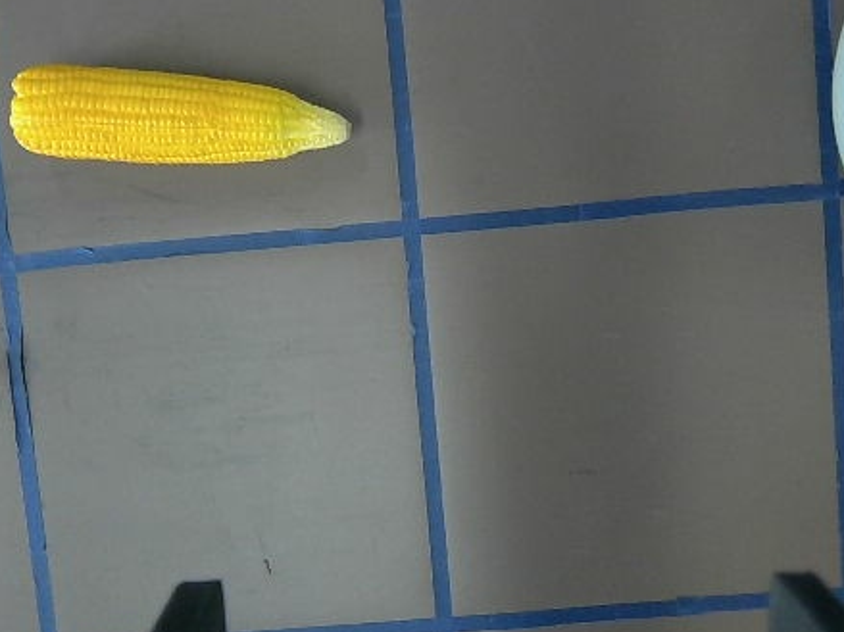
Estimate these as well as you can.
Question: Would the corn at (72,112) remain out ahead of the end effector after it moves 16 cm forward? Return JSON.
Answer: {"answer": true}

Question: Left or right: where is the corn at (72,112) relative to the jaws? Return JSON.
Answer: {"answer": "left"}

